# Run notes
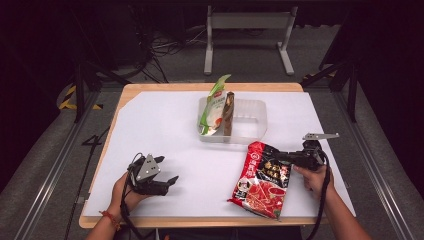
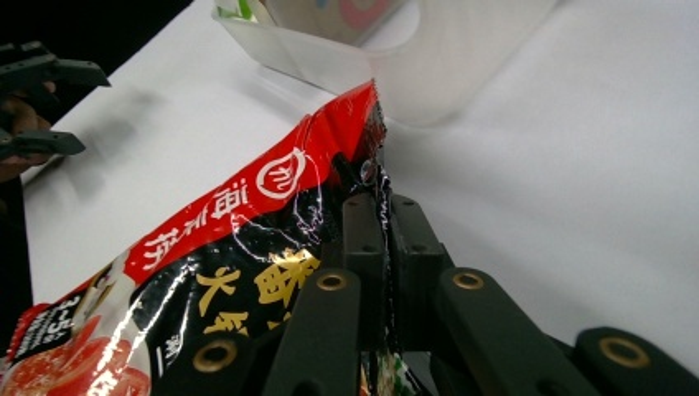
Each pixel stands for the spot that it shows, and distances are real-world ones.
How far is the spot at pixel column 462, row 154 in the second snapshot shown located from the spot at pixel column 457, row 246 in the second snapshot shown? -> 4.5 centimetres
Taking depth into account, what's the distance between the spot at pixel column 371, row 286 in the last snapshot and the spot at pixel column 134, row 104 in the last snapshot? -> 41.9 centimetres
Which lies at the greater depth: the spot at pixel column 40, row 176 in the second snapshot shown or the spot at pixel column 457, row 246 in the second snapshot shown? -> the spot at pixel column 40, row 176 in the second snapshot shown
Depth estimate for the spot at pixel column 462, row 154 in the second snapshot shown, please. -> 16.0 centimetres
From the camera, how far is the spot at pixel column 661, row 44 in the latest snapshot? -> 14.6 centimetres
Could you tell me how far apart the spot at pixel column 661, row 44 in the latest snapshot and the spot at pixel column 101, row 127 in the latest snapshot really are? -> 47.9 centimetres
